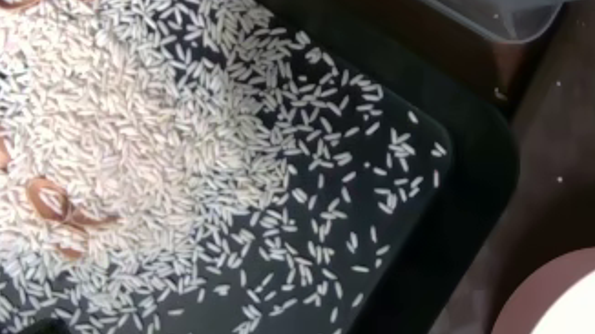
### The spot at pixel x=360, y=10 is how far from the camera?
[a] 23.2cm [b] 10.8cm [c] 107.7cm [d] 50.0cm
a

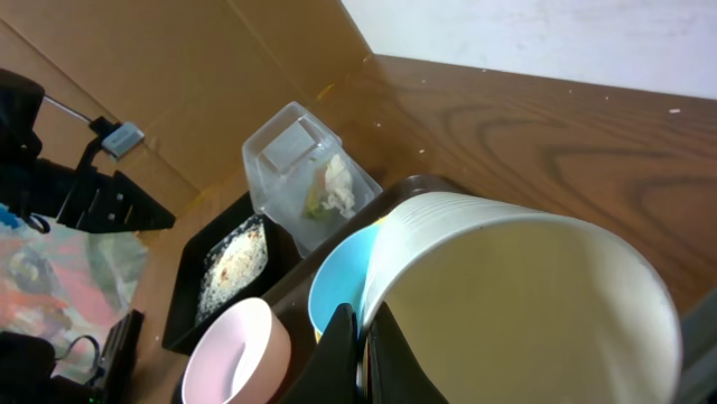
### The spot at pixel x=571, y=127 is how far from the camera?
[a] 36.8cm [b] 9.6cm [c] 72.2cm [d] 18.8cm
a

